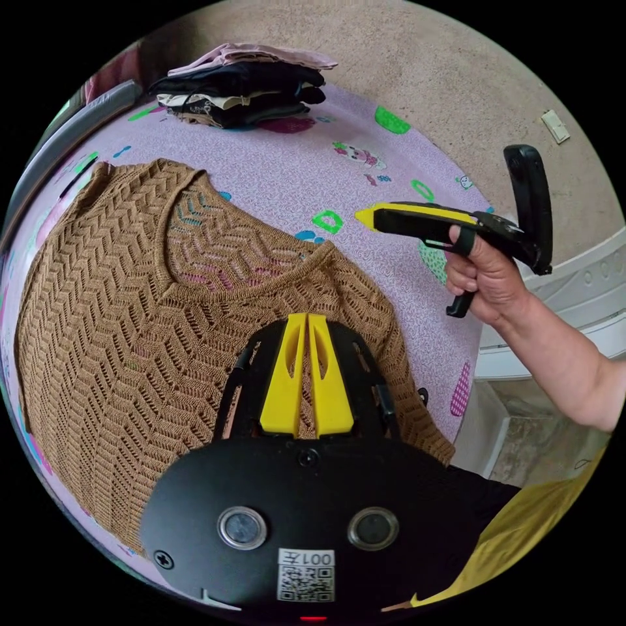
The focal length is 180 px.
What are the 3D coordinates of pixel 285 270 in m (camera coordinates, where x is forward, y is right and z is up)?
(0.186, -0.031, 0.049)

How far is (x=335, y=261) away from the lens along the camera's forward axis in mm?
214

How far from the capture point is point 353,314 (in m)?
0.204

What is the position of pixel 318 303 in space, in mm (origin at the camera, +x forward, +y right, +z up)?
(193, 3, 15)

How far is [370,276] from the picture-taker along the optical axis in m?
0.220

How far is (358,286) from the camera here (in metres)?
0.213

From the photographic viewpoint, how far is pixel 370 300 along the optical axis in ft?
0.690

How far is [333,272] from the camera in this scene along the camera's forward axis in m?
0.212

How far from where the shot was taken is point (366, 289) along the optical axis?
0.213 meters

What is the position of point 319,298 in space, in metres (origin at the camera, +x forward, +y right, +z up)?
(0.195, 0.004, 0.021)

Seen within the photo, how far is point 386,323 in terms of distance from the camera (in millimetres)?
204

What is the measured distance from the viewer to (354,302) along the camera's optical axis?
0.208 meters
